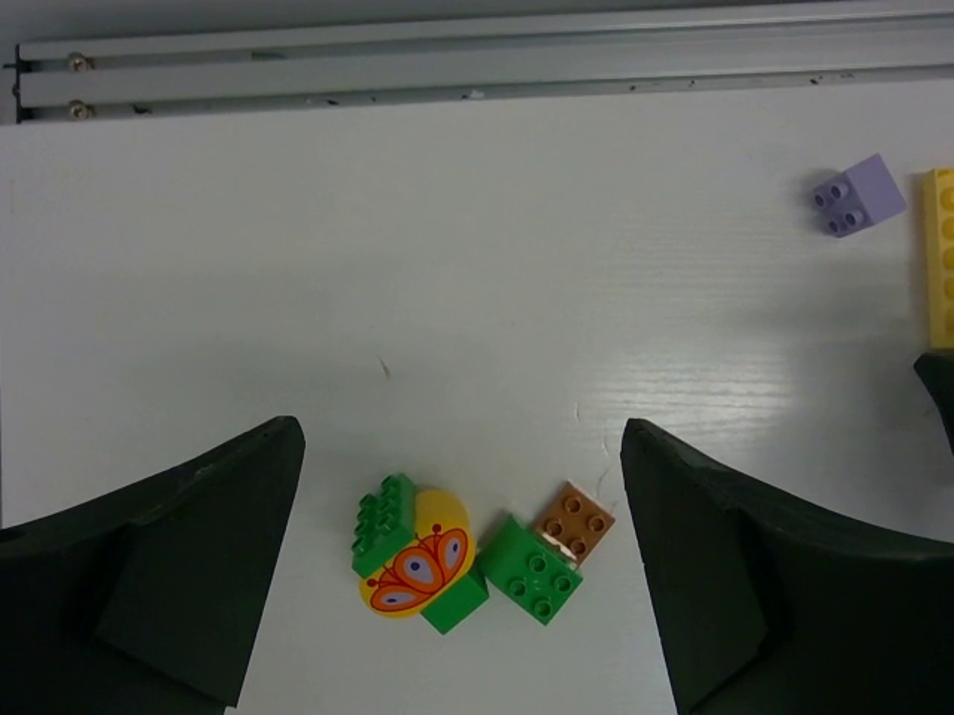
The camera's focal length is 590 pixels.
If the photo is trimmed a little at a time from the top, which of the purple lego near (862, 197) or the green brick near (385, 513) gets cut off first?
the purple lego
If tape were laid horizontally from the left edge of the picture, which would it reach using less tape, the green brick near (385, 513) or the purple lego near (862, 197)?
the green brick
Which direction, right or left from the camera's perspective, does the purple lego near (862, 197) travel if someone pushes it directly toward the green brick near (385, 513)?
left
